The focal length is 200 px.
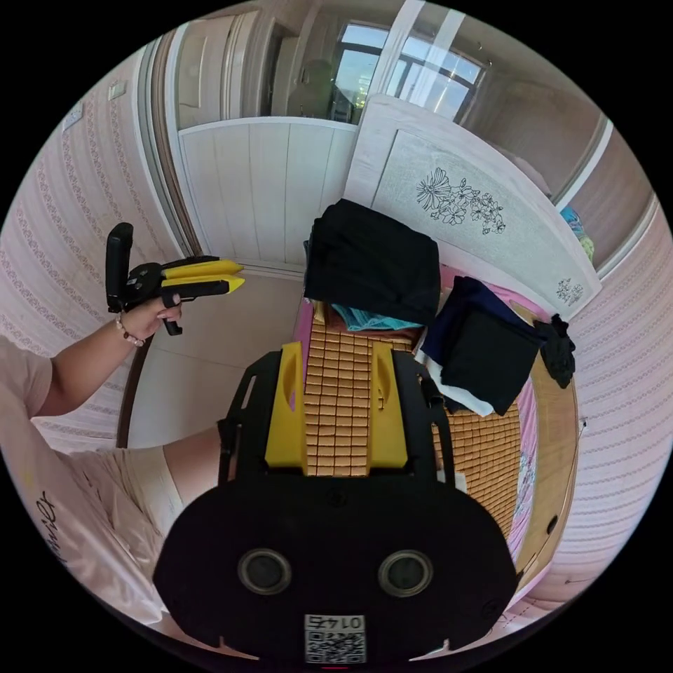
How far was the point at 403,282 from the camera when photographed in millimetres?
389

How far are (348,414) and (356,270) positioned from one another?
306mm

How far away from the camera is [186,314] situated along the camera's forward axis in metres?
0.982

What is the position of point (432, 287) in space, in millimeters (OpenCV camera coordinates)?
(215, -124, 406)

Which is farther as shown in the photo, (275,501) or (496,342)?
(496,342)

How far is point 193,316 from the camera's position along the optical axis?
0.988 metres

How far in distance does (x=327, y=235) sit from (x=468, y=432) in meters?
0.650

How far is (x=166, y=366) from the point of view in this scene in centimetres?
84.7

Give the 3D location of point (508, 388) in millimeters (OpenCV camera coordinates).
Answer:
(459, 122, 401)

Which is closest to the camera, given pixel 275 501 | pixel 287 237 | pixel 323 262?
pixel 275 501

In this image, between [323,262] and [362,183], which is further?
[362,183]

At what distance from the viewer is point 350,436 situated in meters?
0.403

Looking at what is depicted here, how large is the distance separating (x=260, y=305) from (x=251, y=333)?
0.620 ft

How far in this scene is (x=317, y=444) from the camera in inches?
15.12

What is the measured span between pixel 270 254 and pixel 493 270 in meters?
1.238

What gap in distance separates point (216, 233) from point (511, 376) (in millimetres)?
1528

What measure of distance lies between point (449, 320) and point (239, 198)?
1.072m

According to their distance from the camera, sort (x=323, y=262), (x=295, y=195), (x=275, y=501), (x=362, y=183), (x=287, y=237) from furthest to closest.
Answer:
(x=287, y=237) > (x=295, y=195) > (x=362, y=183) > (x=323, y=262) > (x=275, y=501)

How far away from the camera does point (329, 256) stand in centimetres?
36.0

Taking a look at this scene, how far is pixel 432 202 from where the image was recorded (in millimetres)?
554

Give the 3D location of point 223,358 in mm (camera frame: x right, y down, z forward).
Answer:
(-603, 84, 937)

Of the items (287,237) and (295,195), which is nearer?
(295,195)

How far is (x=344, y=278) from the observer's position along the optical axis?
36.2 centimetres
